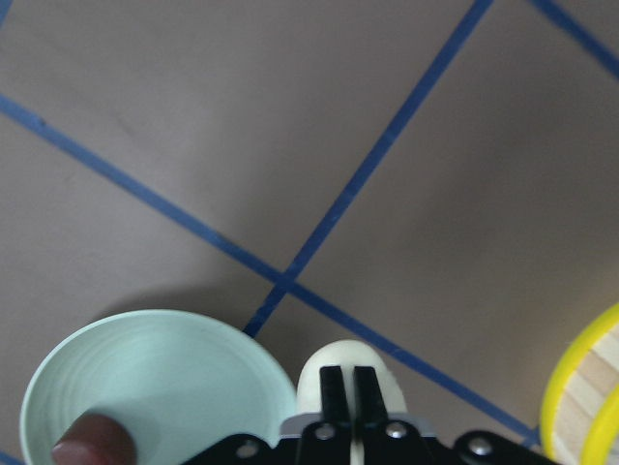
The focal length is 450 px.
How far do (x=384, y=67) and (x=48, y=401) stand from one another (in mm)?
323

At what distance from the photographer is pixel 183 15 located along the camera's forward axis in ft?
0.889

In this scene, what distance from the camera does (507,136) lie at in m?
0.292

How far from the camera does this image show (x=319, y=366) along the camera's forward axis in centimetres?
15.4

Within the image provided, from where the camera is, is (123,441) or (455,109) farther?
(123,441)

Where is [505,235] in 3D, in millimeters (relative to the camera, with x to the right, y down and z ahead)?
(132, 3, 309)

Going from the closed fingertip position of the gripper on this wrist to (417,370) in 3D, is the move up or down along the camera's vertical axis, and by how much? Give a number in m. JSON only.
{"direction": "down", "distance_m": 0.046}

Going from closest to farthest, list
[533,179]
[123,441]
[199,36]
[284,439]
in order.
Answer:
[284,439] → [199,36] → [533,179] → [123,441]

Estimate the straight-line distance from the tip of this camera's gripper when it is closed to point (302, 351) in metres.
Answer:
0.173

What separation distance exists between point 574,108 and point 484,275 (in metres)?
0.124

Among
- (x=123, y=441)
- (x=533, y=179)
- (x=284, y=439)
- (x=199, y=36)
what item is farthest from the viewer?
(x=123, y=441)

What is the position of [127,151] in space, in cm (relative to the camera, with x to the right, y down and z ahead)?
(-12.2, -5.2, 29.2)

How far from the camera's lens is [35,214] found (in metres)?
0.301

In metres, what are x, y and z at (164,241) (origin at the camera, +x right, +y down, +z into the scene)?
(-0.102, 0.007, 0.307)

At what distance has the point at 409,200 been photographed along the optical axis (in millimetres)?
302

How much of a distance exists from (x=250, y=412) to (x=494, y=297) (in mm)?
199

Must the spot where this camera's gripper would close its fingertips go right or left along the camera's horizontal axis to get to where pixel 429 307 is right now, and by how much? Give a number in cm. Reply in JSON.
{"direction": "right", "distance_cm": 7.2}

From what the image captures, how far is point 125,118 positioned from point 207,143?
54mm

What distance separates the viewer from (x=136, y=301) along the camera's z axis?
1.046 feet

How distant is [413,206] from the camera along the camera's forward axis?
0.994ft

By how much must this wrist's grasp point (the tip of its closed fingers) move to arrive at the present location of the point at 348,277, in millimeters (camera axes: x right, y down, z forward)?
(13, -26, 155)

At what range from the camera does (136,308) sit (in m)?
0.320

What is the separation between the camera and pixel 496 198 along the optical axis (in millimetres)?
302

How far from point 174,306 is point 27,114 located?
15.7 centimetres

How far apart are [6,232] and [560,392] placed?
1.365ft

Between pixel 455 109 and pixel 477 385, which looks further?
pixel 477 385

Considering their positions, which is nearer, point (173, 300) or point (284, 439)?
point (284, 439)
